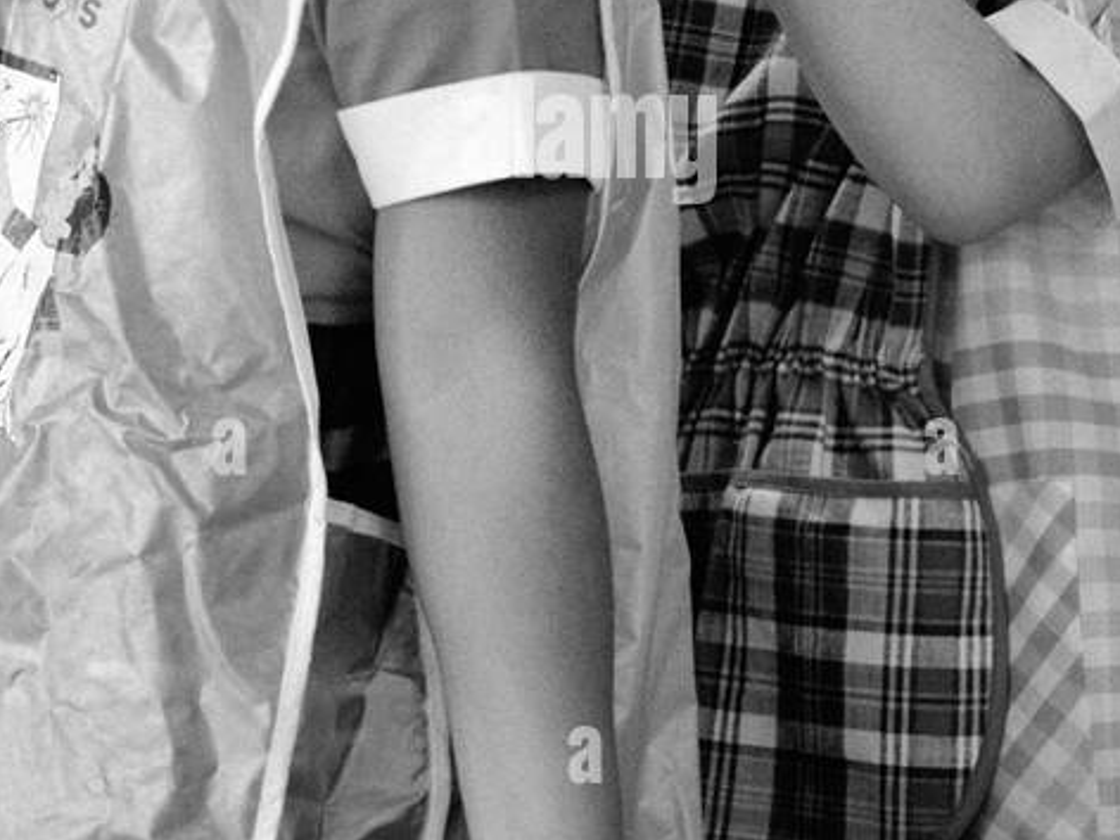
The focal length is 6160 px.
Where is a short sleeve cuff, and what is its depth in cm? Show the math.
Position in the image: (480, 134)
Endpoints: (350, 150), (603, 117)
Size in the image = √((603 - 350)² + (150 - 117)²) = 255 px
Real size ≈ 8.6 cm
Distance from the camera = focal length · real size / size in the image = 6160 · 8.6 / 255 = 207.7 cm
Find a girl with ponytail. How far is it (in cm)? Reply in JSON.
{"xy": [231, 138], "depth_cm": 207.7}
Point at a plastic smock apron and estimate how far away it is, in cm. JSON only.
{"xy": [153, 387], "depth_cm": 207.3}
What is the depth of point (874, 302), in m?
2.277
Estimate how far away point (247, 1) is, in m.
2.088
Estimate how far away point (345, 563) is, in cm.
209.1
